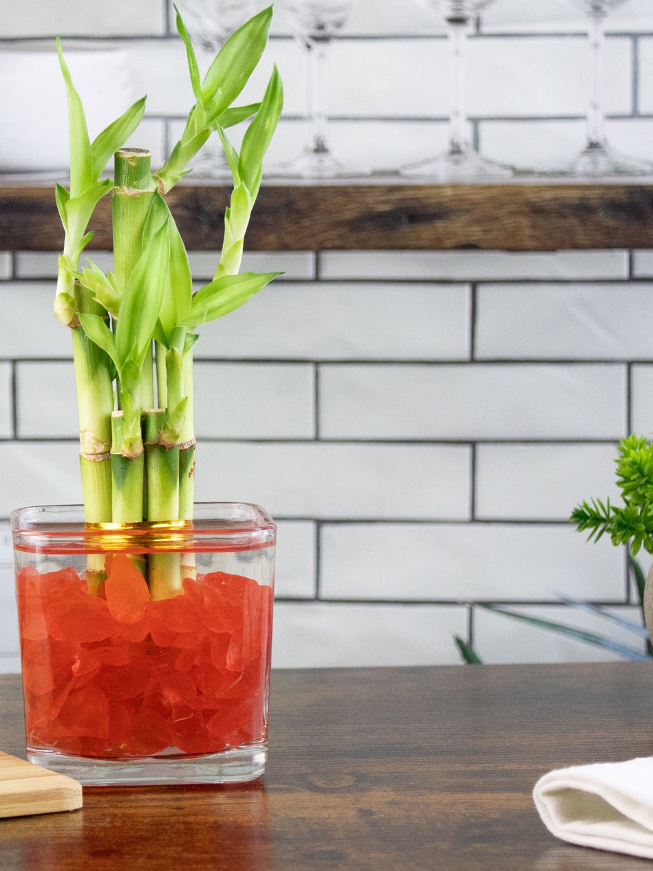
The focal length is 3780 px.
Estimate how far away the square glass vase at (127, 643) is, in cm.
265.2
